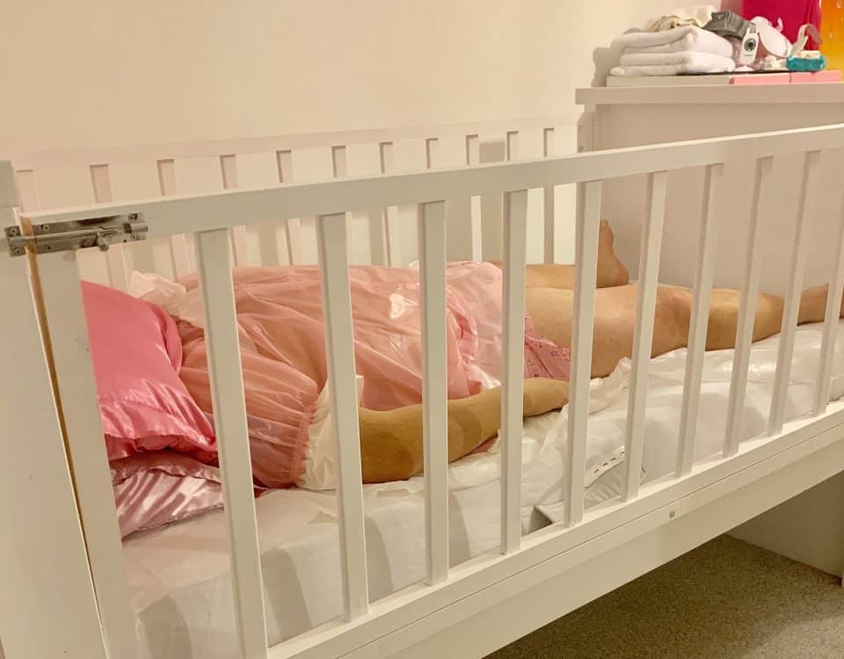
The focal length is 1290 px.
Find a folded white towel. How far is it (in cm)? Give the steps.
Pixel: (675, 41)
Edge pixels: (614, 40), (731, 44)
Apparent size = √((731 − 614)² + (44 − 40)²) = 117 px
Real size ≈ 35.0 cm
Distance from the camera = focal length × real size / apparent size = 1290 × 35.0 / 117 = 385.9 cm
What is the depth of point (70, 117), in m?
3.227
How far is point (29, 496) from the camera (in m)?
2.109
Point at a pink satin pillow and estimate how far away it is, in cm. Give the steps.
Pixel: (141, 378)
Edge pixels: (98, 285), (196, 459)
Apparent size = √((196 − 98)² + (459 − 285)²) = 200 px
Real size ≈ 39.1 cm
Distance from the camera = focal length × real size / apparent size = 1290 × 39.1 / 200 = 252.2 cm
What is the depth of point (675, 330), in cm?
322.1
